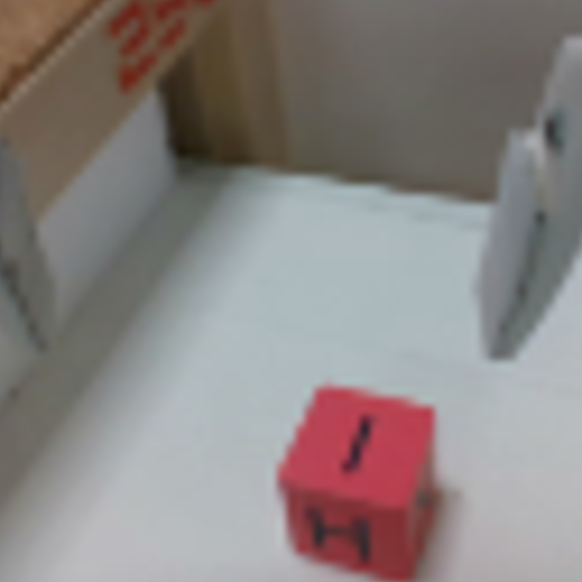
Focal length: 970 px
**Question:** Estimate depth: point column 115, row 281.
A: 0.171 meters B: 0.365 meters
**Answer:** B: 0.365 meters

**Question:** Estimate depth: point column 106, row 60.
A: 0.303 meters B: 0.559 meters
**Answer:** A: 0.303 meters

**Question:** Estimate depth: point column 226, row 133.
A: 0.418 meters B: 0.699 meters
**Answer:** A: 0.418 meters

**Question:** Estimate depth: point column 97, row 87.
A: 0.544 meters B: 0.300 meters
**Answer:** B: 0.300 meters

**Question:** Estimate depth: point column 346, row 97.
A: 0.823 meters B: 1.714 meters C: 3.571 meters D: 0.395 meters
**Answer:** D: 0.395 meters

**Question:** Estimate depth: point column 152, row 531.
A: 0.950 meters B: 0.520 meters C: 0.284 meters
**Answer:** C: 0.284 meters

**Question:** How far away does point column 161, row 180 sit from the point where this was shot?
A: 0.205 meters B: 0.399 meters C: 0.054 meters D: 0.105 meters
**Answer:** B: 0.399 meters

